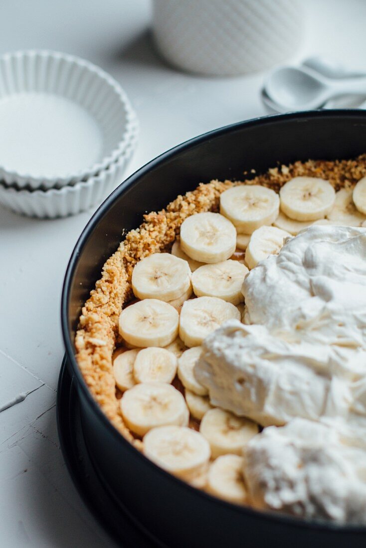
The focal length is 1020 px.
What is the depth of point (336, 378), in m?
0.469
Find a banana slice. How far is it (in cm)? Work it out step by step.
Pixel: (153, 407)
Edges: (120, 408), (186, 406)
Apparent size = sqrt((186 - 120)^2 + (408 - 406)^2) = 66 px
Actual size ≈ 3.1 cm
Depth = focal length * actual size / apparent size = 1020 * 3.1 / 66 = 47.9 cm
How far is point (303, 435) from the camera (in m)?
0.447
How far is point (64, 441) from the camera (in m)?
0.513
